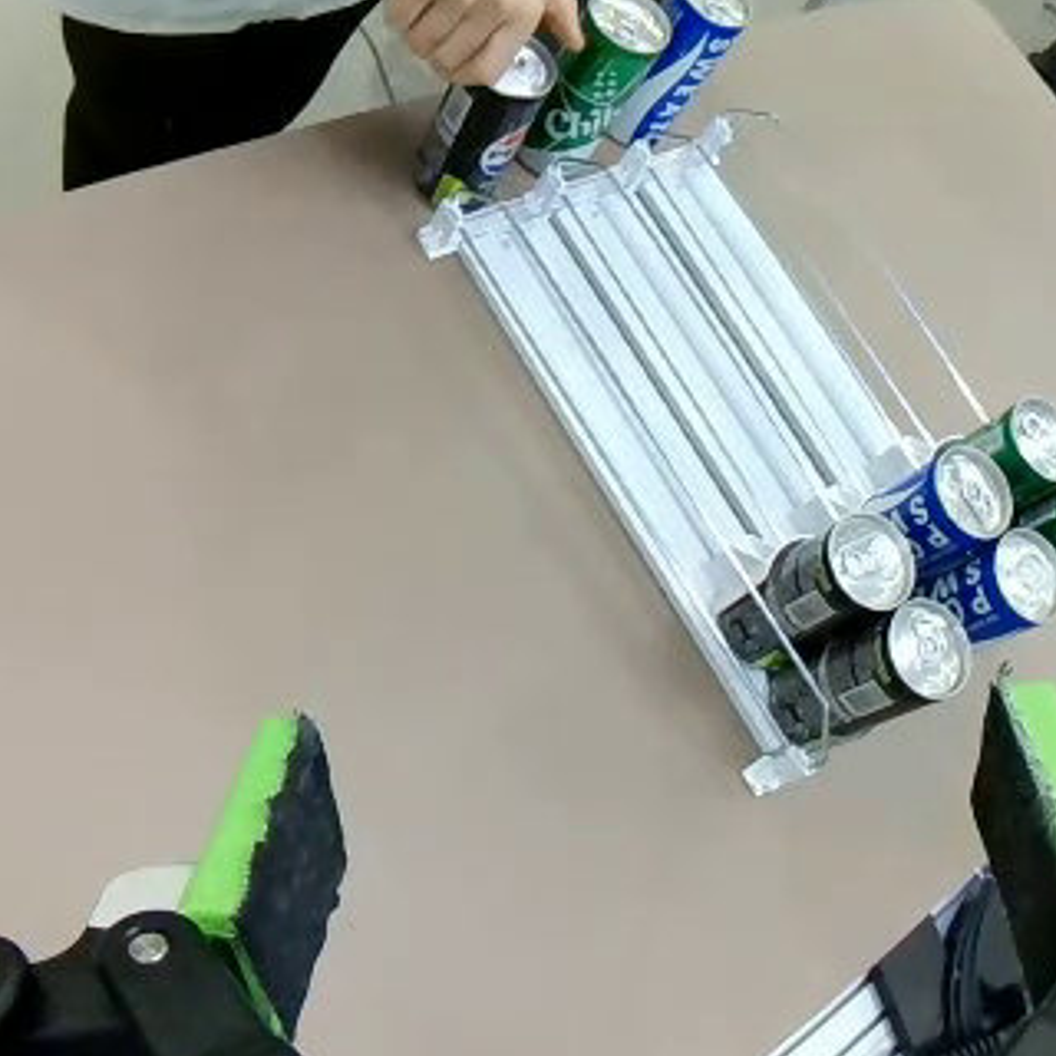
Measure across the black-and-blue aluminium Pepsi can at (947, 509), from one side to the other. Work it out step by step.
Physical size ≈ 5.0 cm
Opposite edges: (920, 471), (976, 548)
Apparent size = √((976 − 920)² + (548 − 471)²) = 95 px
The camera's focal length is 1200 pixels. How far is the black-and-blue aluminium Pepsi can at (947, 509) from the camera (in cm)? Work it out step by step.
Distance from the camera = focal length × physical size / apparent size = 1200 × 5.0 / 95 = 63.2 cm
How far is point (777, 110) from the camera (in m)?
0.887
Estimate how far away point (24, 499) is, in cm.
54.2
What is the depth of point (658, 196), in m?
0.788
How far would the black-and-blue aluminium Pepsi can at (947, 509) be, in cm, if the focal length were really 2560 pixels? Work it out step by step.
Distance from the camera = focal length × physical size / apparent size = 2560 × 5.0 / 95 = 134.7 cm
